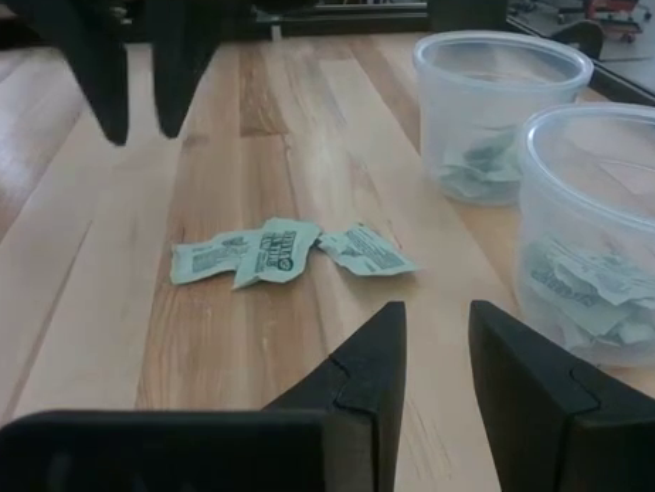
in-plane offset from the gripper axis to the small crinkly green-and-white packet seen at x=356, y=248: 0.032 meters left, then 0.043 meters down
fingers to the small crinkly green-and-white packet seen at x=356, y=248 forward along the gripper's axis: 0.151 meters
